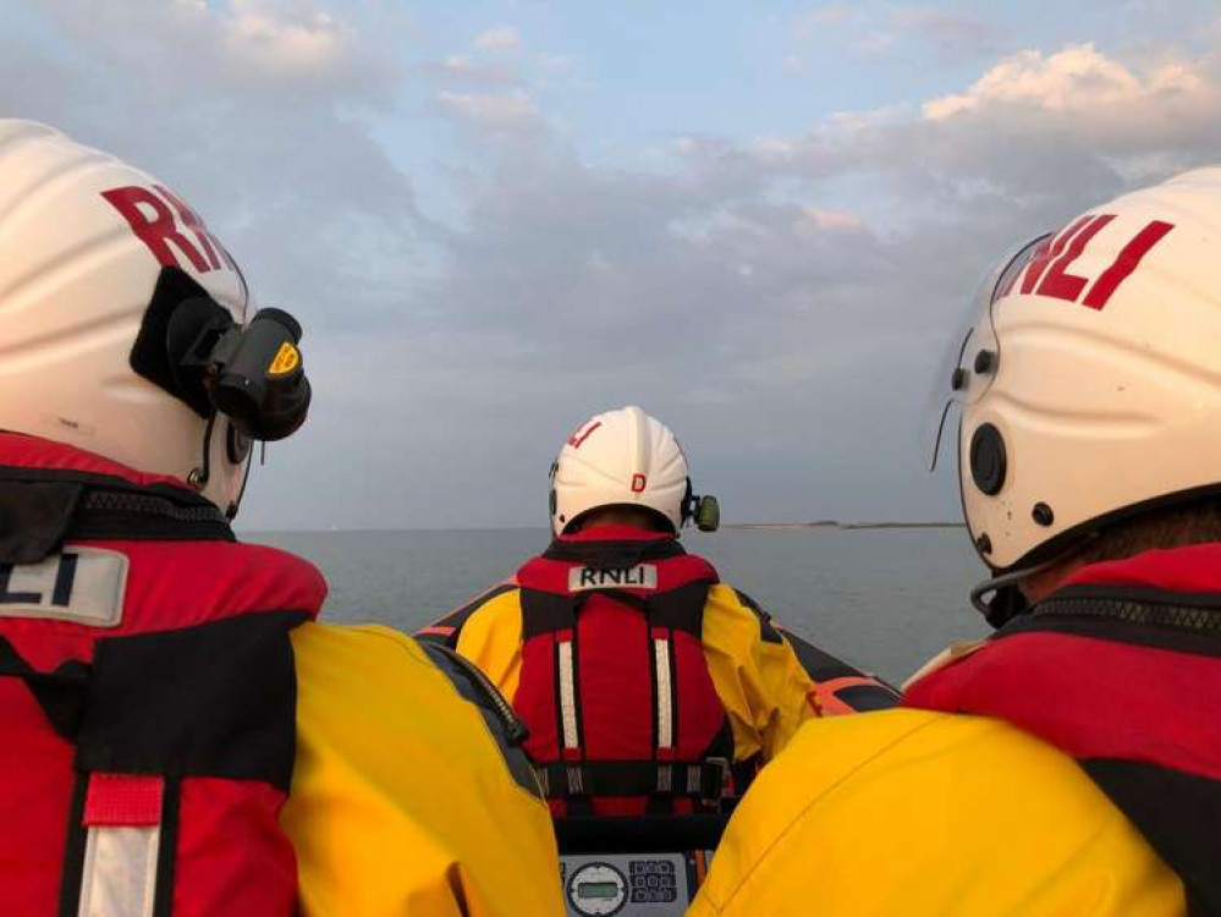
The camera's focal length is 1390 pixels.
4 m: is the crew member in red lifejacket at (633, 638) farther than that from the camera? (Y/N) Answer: N
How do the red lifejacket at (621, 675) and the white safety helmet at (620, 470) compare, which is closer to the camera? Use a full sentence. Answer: Of the red lifejacket at (621, 675) and the white safety helmet at (620, 470), the camera is closer to the red lifejacket.
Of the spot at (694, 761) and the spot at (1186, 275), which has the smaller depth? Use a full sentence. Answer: Of the two, the spot at (694, 761) and the spot at (1186, 275), the one nearest the camera is the spot at (1186, 275).
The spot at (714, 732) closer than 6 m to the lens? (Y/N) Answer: Y
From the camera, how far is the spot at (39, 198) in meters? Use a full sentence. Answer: From the look of it, the spot at (39, 198) is 1.42 m from the camera.
